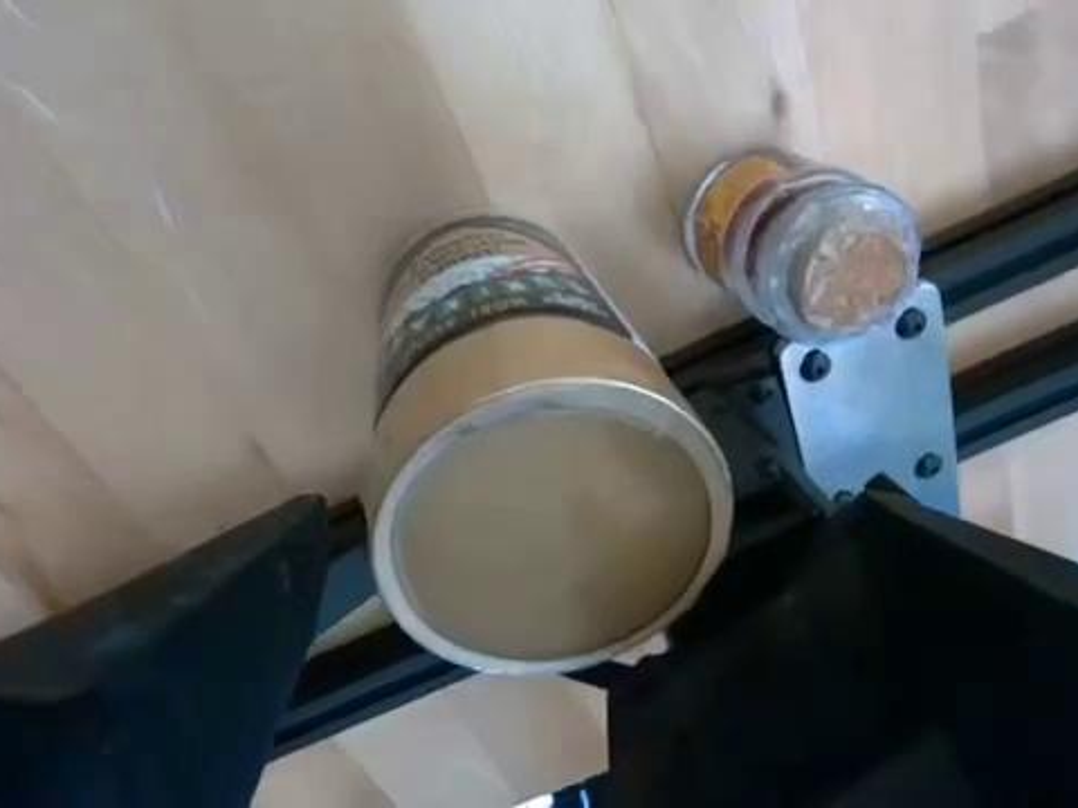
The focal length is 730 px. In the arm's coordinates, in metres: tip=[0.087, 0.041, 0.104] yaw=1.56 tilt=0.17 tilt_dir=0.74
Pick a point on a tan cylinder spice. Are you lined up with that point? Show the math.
Tan cylinder spice: at (551, 528)
Spot straight below the gripper: (585, 504)
Error right in the image: about -0.005 m
Error up in the image: about -0.004 m
Image right, in the arm's axes = (cos(yaw), sin(yaw)) = (cos(1.56), sin(1.56)) = (0.011, 1.000)
Image up, in the arm's axes = (-sin(yaw), cos(yaw)) = (-1.000, 0.011)
Move = error right * image right + error up * image up = -0.005 * (0.011, 1.000) + (-0.004) * (-1.000, 0.011) = (0.004, -0.005) m
Goal = tip + move = (0.087, 0.041) + (0.004, -0.005) = (0.091, 0.036) m
Distance to move = sqrt(0.004^2 + (-0.005)^2) = 0.006 m
Lined up (within 0.02 m)? 0.006 < 0.02, so yes
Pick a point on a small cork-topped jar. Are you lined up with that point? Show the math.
Small cork-topped jar: at (807, 236)
Spot straight below the gripper: (585, 504)
Error right in the image: about 0.061 m
Error up in the image: about 0.026 m
Image right, in the arm's axes = (cos(yaw), sin(yaw)) = (cos(1.56), sin(1.56)) = (0.011, 1.000)
Image up, in the arm's axes = (-sin(yaw), cos(yaw)) = (-1.000, 0.011)
Move = error right * image right + error up * image up = 0.061 * (0.011, 1.000) + 0.026 * (-1.000, 0.011) = (-0.025, 0.061) m
Goal = tip + move = (0.087, 0.041) + (-0.025, 0.061) = (0.062, 0.102) m
Distance to move = sqrt((-0.025)^2 + 0.061^2) = 0.066 m
Lined up (within 0.02 m)? 0.066 >= 0.02, so no
